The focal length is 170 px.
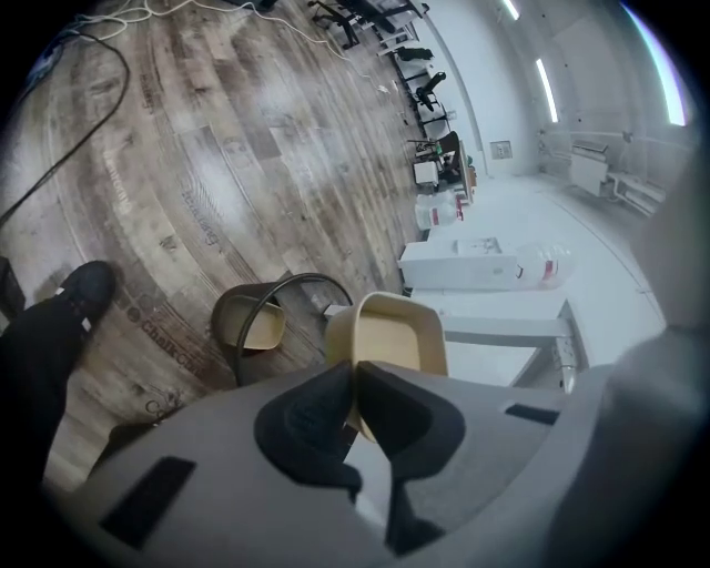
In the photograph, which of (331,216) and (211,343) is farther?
(331,216)

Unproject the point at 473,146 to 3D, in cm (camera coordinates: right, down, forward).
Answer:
(301.3, -341.0, 300.3)

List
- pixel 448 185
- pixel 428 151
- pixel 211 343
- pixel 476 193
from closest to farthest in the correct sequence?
pixel 211 343 < pixel 428 151 < pixel 476 193 < pixel 448 185

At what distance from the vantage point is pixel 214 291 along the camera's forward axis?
0.316m

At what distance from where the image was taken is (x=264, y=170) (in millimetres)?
409

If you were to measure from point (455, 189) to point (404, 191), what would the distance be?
109.54 inches

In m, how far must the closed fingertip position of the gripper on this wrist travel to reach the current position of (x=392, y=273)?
1.116

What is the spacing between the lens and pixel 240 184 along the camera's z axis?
0.354 m

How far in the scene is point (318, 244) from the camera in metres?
0.602

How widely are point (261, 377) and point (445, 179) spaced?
4.862 m

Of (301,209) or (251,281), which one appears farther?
(301,209)

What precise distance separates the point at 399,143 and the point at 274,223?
76.62 inches

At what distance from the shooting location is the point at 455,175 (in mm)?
3251

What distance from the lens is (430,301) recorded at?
3.973ft

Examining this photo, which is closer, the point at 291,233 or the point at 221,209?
the point at 221,209

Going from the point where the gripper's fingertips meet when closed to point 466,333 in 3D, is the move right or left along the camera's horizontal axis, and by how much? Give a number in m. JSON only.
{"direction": "right", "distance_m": 0.261}

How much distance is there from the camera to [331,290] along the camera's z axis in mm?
651

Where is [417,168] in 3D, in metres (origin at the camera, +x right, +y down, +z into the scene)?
(0.824, -1.465, 1.836)

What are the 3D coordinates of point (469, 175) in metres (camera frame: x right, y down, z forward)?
(1.821, -1.668, 2.061)

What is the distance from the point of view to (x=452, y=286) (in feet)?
3.869

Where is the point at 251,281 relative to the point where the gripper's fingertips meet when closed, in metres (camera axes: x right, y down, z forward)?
(-0.269, -0.056, 0.284)

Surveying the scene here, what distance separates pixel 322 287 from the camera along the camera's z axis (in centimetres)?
61.3

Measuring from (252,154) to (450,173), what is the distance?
14.815 feet

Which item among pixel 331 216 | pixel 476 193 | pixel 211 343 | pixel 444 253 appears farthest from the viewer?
pixel 476 193

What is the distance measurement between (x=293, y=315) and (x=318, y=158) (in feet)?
2.046

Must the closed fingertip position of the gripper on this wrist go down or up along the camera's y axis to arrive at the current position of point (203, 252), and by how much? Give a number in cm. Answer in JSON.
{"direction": "up", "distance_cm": 11.9}

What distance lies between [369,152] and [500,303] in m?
1.350
